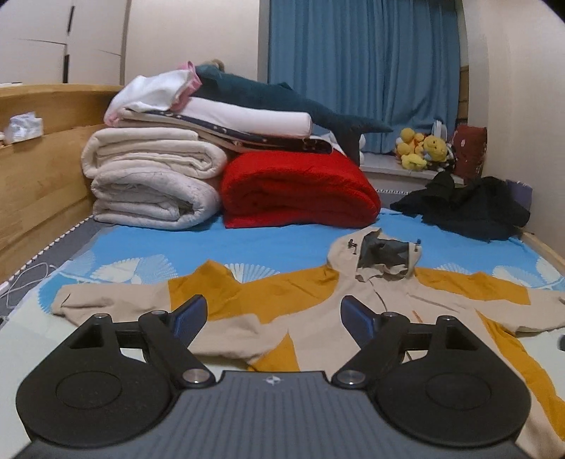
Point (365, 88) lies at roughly 1800 millimeters from the camera.
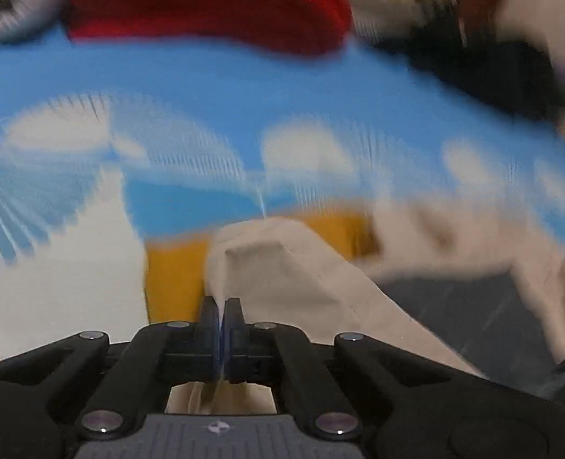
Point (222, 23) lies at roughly 699 millimeters from the camera.
